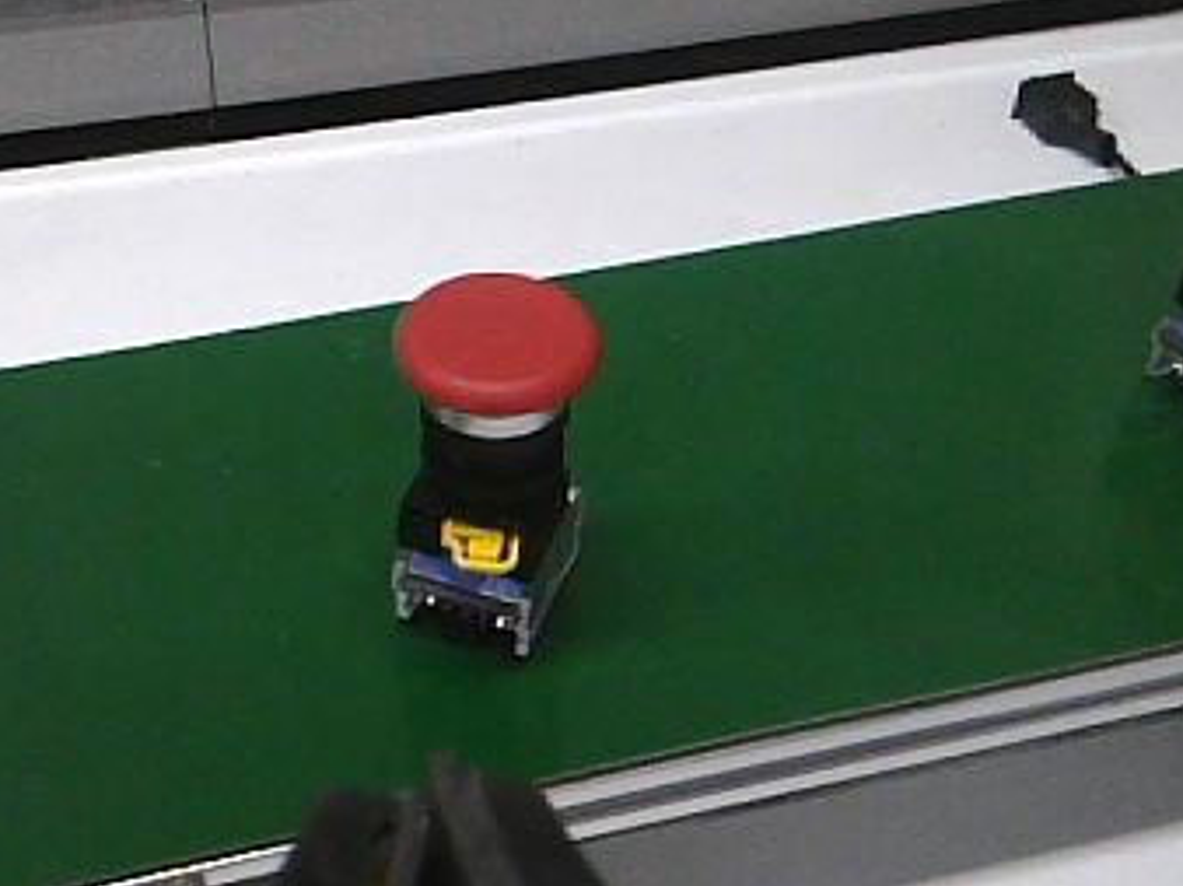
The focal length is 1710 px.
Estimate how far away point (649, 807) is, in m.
0.346
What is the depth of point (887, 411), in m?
0.409
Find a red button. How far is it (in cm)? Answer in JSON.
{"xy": [495, 344], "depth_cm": 31.0}
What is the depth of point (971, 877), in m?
0.400
